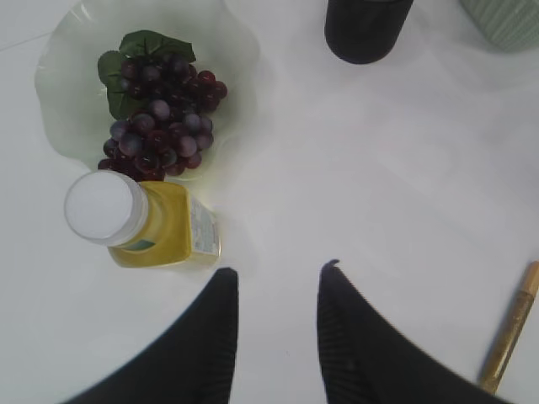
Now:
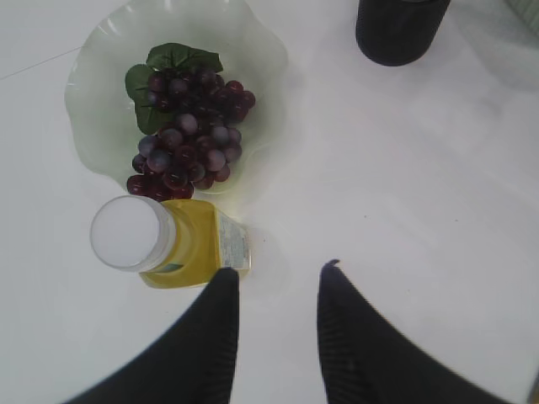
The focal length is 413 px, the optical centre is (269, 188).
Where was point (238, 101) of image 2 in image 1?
[210, 91]
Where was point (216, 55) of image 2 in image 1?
[189, 45]
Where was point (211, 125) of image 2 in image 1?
[184, 113]
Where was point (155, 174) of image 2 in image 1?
[126, 158]
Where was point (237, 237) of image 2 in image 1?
[207, 223]
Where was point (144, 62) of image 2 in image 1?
[117, 49]
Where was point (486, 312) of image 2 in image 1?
[440, 296]
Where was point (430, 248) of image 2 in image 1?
[390, 236]
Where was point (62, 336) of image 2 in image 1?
[27, 321]
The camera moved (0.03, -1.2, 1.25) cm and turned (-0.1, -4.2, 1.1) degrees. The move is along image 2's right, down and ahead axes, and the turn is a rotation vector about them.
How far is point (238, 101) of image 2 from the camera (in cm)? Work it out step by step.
Same point in image 1: (210, 91)
Lens distortion: small
Without the rotation = (210, 91) rotated by (0.1, 4.2, -1.1) degrees = (239, 92)
Disparity in y = 92 − 101 = -9 px, too small to triangulate
Estimated depth ≈ 39.6 cm
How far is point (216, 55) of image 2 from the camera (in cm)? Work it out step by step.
Same point in image 1: (189, 45)
Lens distortion: small
Without the rotation = (189, 45) rotated by (0.1, 4.2, -1.1) degrees = (217, 47)
Disparity in y = 47 − 55 = -8 px, too small to triangulate
Estimated depth ≈ 40.1 cm
